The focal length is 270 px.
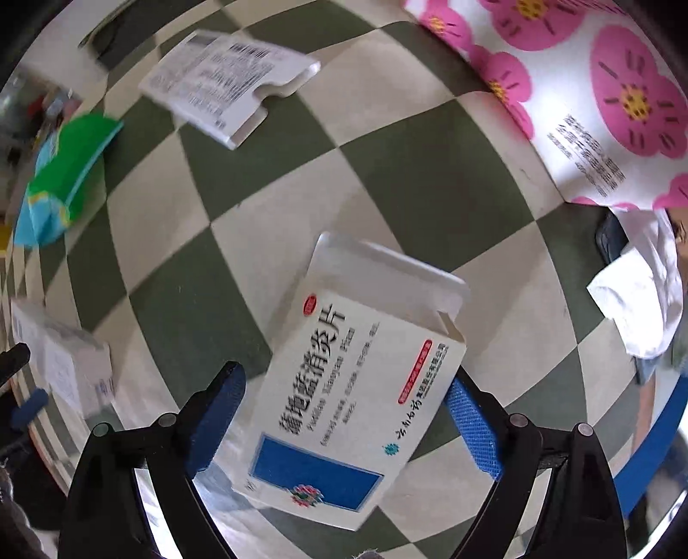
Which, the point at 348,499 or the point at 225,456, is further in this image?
the point at 225,456

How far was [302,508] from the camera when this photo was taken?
90mm

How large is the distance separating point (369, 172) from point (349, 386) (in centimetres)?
9.3

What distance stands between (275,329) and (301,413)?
0.043 metres

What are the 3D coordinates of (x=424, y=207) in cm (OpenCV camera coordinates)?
(3.8, -3.9, 11.3)

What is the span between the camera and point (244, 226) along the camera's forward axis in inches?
4.67

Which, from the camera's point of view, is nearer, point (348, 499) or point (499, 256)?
point (348, 499)

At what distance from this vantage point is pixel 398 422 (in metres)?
0.088

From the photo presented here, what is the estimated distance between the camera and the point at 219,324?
0.398ft

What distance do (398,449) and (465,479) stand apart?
0.237 ft

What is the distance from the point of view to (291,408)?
90 millimetres

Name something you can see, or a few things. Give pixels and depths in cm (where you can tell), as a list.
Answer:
- pink-flowered bag (593,99)
- flat white carton (224,90): 10.6 cm
- white medicine box (344,400): 8.9 cm

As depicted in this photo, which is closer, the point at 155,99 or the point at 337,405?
the point at 337,405

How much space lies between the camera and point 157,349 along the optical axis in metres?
0.125

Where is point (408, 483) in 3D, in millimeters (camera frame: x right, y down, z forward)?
(37, 104, 114)

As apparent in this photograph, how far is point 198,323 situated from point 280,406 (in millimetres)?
65

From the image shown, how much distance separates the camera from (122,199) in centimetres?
12.4

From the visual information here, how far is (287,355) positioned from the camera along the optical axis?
9.1cm
